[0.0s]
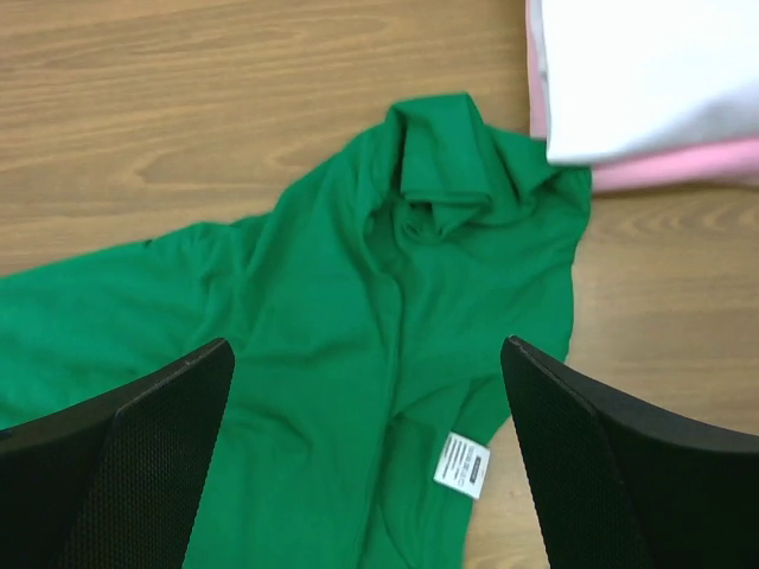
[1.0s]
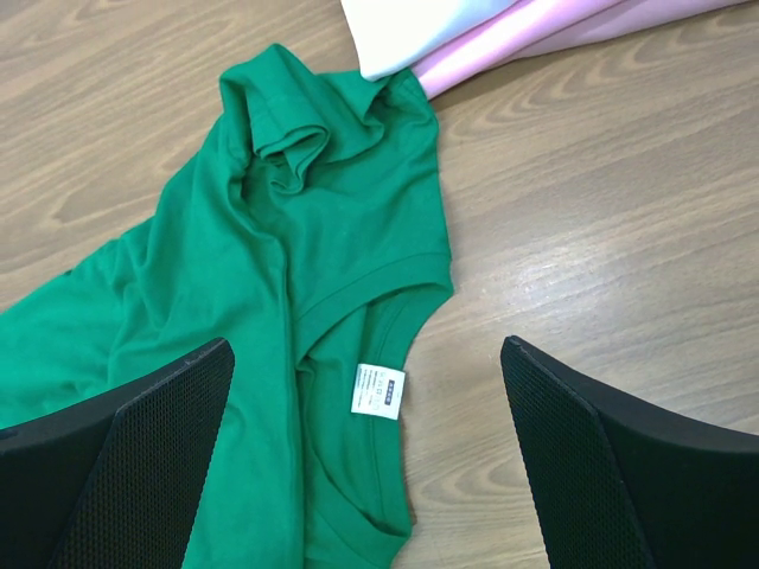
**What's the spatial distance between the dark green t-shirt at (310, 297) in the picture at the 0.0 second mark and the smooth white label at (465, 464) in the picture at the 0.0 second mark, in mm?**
144 mm

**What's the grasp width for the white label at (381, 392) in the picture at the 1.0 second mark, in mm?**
30 mm

